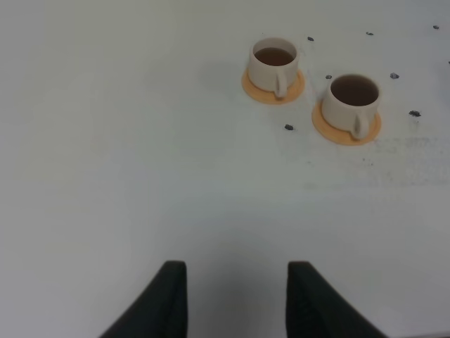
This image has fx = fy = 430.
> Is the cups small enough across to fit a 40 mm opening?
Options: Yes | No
No
